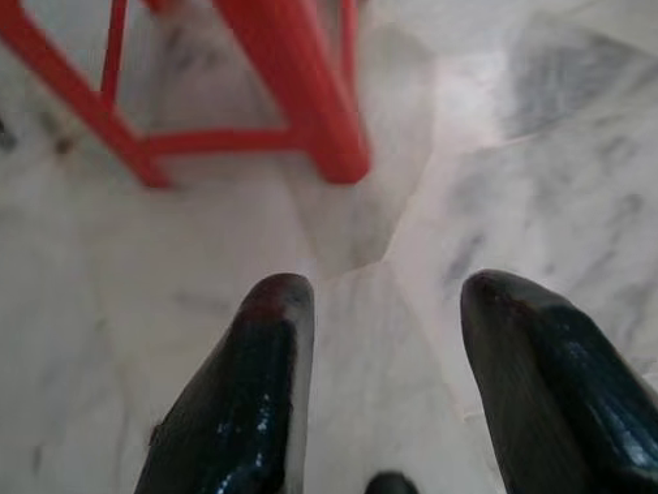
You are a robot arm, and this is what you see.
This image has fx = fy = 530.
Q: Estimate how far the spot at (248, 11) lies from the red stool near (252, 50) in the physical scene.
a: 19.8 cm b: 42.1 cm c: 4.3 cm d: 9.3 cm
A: c
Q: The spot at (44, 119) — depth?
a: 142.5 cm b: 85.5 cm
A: b
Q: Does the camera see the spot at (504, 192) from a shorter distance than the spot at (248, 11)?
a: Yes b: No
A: b
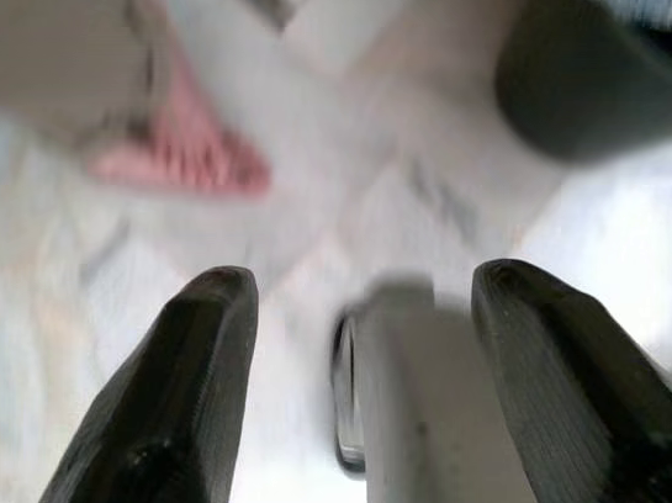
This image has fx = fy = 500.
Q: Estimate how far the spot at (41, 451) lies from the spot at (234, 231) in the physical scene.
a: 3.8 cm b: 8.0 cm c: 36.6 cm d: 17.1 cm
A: c
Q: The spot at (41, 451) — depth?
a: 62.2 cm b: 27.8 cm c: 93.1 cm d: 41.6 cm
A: a
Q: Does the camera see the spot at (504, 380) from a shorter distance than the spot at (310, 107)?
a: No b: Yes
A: b
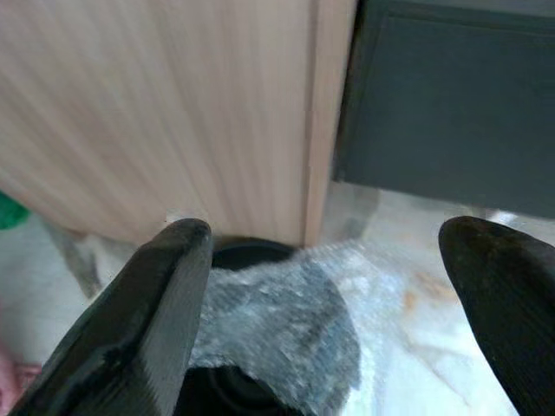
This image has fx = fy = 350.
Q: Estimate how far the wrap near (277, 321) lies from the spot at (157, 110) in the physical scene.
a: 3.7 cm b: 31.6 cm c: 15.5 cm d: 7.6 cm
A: b
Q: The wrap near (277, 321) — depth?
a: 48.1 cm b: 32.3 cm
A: a
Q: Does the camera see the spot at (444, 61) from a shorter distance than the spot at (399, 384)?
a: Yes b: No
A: a
